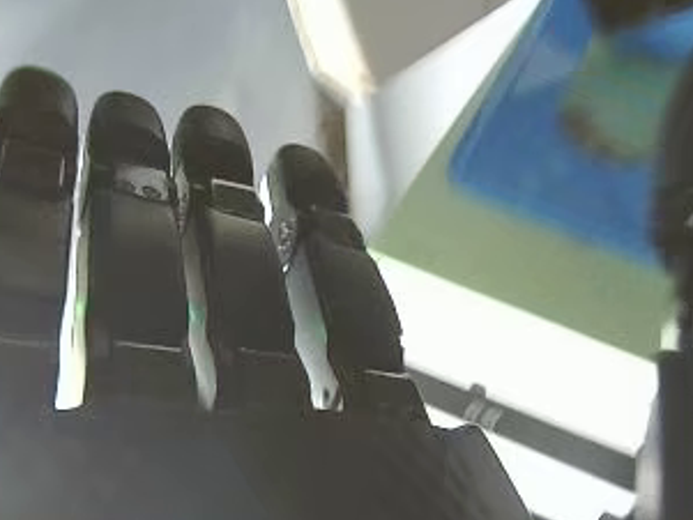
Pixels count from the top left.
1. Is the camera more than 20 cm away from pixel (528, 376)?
yes
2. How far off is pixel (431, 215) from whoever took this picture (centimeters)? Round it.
About 39 cm.
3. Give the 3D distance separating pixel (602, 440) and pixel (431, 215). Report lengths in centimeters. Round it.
About 15 cm.
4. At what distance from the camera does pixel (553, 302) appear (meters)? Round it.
0.35 m from the camera.
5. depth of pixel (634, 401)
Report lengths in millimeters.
Approximately 358 mm.
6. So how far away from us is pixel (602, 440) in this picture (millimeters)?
The depth is 398 mm.
